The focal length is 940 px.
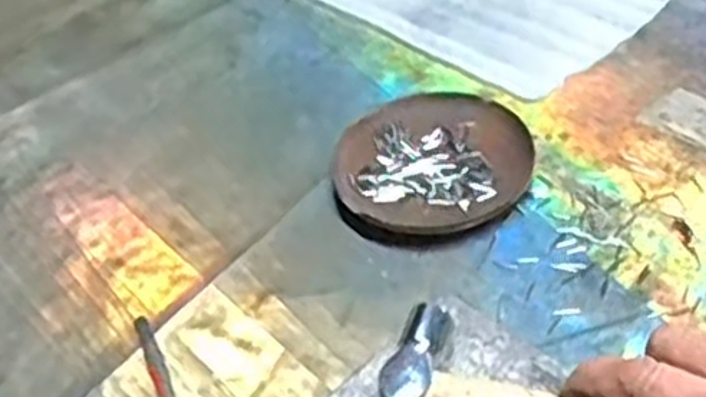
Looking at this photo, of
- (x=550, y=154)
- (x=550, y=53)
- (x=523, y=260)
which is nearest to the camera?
(x=523, y=260)

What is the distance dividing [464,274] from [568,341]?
0.068 meters

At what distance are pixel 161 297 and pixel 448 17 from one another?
0.965 feet

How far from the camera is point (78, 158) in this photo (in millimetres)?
600

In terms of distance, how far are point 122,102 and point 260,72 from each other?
9.4 centimetres

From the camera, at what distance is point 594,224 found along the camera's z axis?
1.668 feet

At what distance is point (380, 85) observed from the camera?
24.51 inches

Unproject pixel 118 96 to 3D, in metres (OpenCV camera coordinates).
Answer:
(-0.159, -0.070, 0.656)

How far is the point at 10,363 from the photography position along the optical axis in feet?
1.624

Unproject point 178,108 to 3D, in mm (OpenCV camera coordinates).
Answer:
(-115, -60, 638)

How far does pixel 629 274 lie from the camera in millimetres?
479

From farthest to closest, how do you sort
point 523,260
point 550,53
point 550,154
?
point 550,53
point 550,154
point 523,260

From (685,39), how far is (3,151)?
17.93 inches

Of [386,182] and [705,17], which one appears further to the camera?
[705,17]

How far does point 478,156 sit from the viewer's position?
1.798ft

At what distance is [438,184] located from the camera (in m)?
0.535

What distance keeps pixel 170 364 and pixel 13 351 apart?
87 mm

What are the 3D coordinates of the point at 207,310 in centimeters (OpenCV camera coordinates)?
(-7.4, 5.7, 49.4)

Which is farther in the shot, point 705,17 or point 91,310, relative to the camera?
point 705,17

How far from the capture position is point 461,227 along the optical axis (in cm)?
51.6

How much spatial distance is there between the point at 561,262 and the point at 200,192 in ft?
0.721

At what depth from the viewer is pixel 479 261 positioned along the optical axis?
50.2 centimetres
